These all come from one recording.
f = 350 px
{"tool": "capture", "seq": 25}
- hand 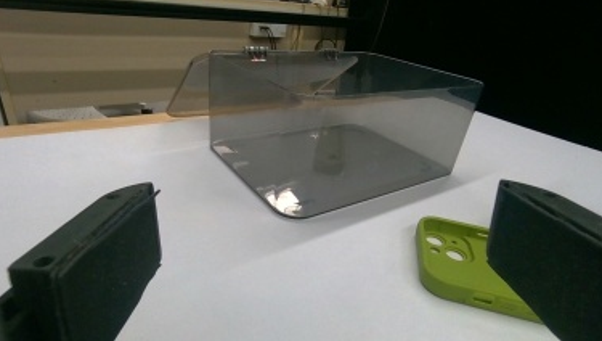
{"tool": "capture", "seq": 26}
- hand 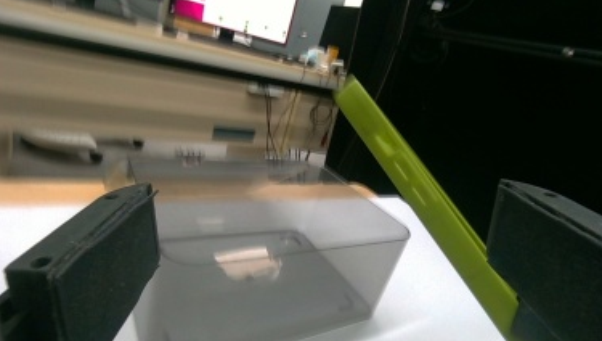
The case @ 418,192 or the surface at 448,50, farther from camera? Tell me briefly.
It would be the surface at 448,50.
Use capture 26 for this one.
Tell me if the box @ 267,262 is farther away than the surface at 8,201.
No
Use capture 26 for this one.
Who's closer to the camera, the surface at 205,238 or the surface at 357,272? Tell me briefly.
That would be the surface at 357,272.
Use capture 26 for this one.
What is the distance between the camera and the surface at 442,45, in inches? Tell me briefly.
Around 57.4 inches.
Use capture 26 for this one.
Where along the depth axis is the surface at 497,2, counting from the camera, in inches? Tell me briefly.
Approximately 49.8 inches.
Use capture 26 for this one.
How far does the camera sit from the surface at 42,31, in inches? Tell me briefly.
That's 34.2 inches.
